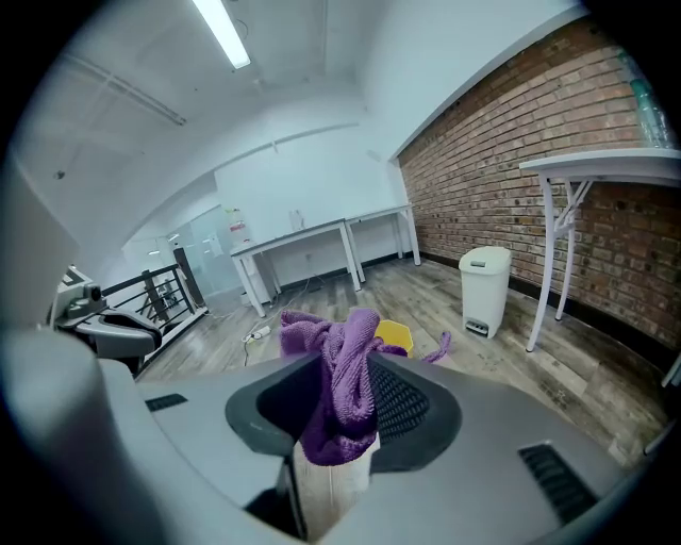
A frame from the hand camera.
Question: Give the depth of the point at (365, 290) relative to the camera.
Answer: About 163 cm.

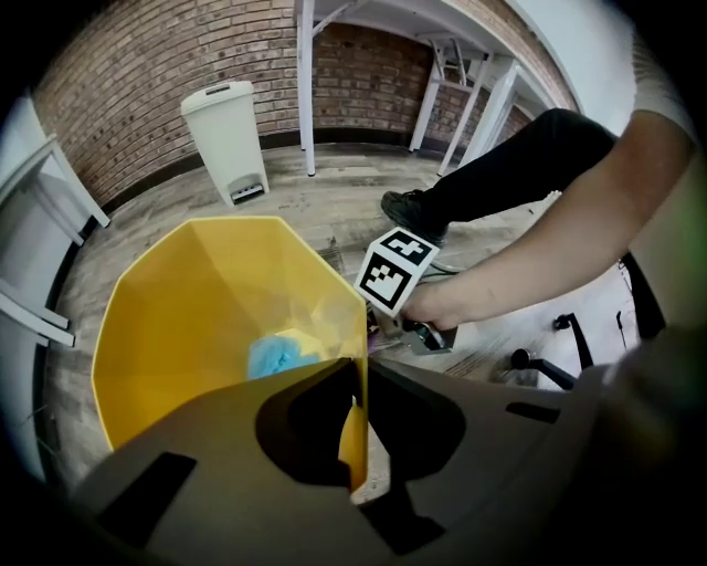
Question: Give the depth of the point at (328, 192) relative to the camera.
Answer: About 60 cm.

